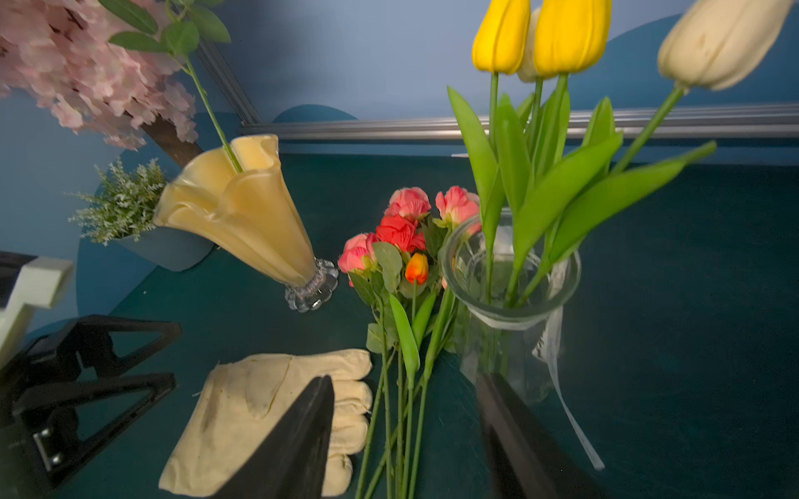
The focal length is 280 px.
**Question:** If this photo were rotated a quarter turn counterclockwise, would the yellow tulip @ (x=497, y=49) end up above or below the white tulip @ (x=717, y=44)?
**Answer:** below

**Question:** Measuring how far the white tulip @ (x=717, y=44) is from the yellow tulip @ (x=497, y=49), with the tape's end hooked on the white tulip @ (x=717, y=44), which way does the tape run across the photo: left or right?
**Answer:** left

